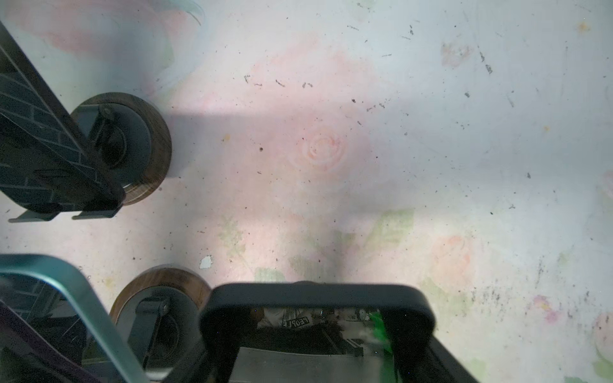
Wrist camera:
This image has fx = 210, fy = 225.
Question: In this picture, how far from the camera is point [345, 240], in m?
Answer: 0.195 meters

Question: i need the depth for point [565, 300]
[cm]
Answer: 19.9 centimeters

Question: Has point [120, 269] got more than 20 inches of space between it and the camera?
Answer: Nope

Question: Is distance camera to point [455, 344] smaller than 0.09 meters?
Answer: Nope

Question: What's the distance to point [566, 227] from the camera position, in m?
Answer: 0.201 meters

